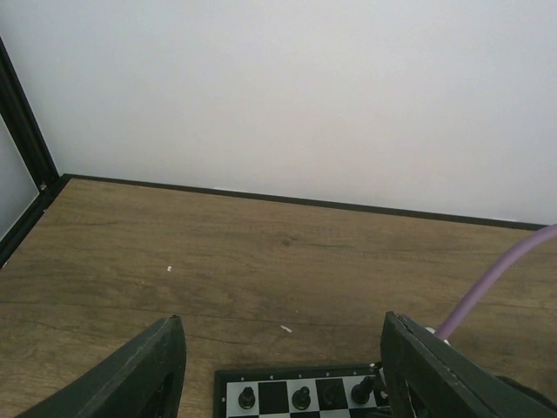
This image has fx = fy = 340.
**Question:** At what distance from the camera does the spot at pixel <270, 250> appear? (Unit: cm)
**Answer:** 52.3 cm or so.

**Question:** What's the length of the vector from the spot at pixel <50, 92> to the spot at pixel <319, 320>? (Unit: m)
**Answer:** It comes to 0.517 m.

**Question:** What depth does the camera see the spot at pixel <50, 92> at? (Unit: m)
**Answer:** I'd say 0.510 m.

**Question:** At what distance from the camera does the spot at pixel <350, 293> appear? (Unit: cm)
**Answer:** Its depth is about 48.4 cm.

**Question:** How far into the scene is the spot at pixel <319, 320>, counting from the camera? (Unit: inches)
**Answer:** 17.6 in or so.

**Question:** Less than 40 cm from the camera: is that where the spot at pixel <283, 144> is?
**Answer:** no

